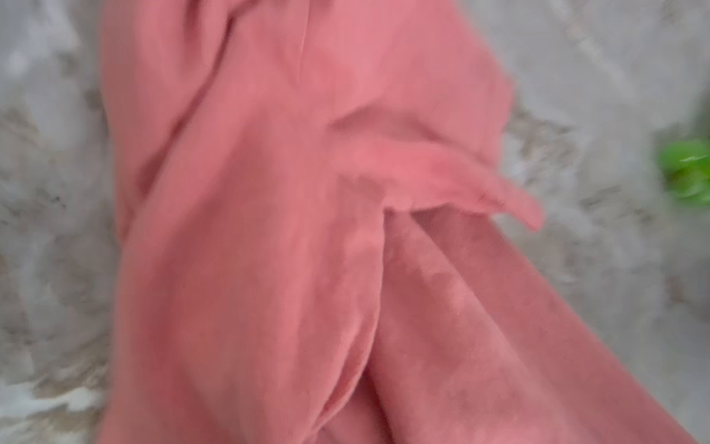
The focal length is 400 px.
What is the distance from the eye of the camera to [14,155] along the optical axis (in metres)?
0.105

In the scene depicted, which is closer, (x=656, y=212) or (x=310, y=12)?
(x=310, y=12)

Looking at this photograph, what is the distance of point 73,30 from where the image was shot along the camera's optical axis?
0.118m

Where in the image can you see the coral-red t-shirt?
(262, 246)

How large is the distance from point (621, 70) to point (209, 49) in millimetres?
291

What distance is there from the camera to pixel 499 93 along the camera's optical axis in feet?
0.729

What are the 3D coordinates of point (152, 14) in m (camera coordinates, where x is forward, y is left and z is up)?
(0.113, 0.061, 0.058)

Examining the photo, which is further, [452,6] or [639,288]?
[639,288]

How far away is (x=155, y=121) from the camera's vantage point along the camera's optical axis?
115mm

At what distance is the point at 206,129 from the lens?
121mm

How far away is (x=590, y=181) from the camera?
285mm

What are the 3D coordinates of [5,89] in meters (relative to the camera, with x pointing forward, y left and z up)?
(0.105, 0.106, 0.038)

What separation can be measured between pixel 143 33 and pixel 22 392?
107 millimetres

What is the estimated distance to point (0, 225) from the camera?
0.101 m

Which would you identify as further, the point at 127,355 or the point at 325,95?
the point at 325,95

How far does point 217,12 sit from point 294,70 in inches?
1.18

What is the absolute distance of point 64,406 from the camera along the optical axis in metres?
0.106

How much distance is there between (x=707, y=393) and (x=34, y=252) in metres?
0.447
